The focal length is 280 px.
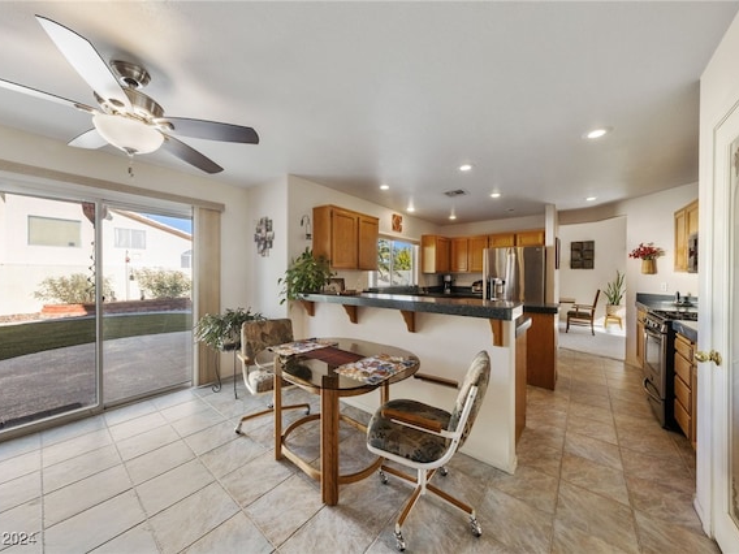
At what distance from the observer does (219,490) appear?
1784 millimetres

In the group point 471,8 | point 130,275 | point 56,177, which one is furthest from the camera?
point 130,275

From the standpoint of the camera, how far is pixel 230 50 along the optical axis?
57.1 inches

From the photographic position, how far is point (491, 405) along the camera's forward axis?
1.98m

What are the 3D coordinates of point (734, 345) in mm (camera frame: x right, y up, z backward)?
(1679, -314, -1227)

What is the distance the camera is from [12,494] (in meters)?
1.79

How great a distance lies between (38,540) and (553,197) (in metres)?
5.61

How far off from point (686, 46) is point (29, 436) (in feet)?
16.9

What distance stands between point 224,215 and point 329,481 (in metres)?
3.23

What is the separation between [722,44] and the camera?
1.28m

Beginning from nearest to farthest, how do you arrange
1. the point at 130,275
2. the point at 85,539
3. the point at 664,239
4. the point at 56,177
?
the point at 85,539, the point at 56,177, the point at 130,275, the point at 664,239

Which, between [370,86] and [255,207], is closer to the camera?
[370,86]

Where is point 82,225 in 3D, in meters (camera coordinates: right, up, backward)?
(-2.77, 0.50, -2.81)

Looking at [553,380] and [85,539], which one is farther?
[553,380]

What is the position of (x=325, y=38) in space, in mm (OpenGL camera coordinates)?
(-205, 1149, -1359)

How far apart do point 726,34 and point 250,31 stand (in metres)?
2.21

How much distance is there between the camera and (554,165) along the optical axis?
2.87m

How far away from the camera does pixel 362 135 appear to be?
2.35m

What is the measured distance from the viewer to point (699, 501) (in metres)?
1.50

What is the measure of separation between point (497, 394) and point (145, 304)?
12.0 ft

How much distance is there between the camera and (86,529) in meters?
1.54

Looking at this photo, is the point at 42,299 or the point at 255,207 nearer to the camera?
the point at 42,299

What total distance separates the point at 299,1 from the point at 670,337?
3.53 metres
